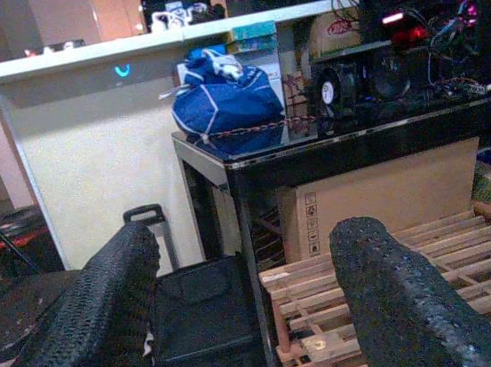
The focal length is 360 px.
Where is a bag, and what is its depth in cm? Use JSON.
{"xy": [225, 95], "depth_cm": 95.9}
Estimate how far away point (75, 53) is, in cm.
104.2
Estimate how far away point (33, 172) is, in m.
1.231
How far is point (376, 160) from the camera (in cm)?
72.8
